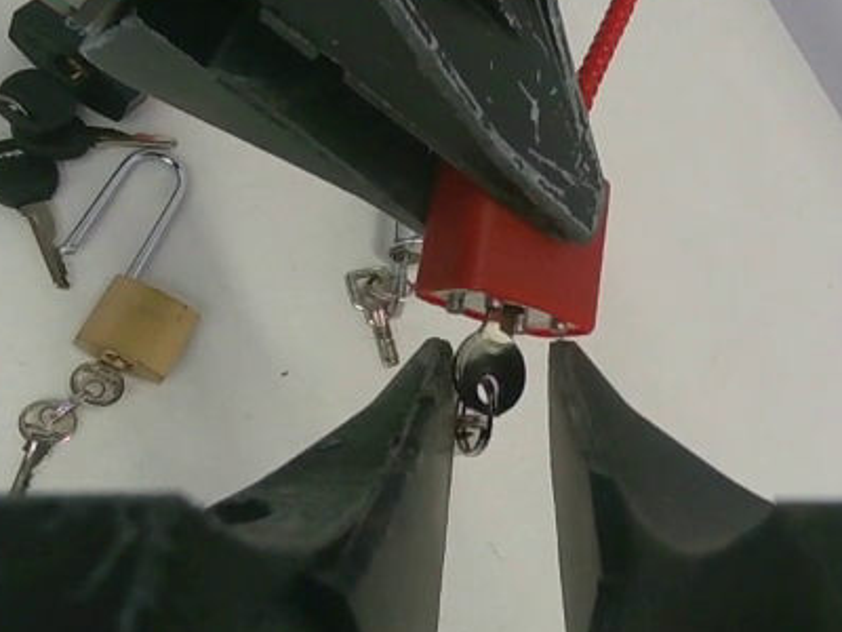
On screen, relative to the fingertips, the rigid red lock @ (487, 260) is higher.
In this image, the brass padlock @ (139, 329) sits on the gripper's left.
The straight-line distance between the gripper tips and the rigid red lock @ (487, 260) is 2.3 centimeters.
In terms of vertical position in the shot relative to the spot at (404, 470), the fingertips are further up.
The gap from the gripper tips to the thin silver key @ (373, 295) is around 18.3 centimeters.
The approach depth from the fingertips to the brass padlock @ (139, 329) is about 6.8 centimeters.
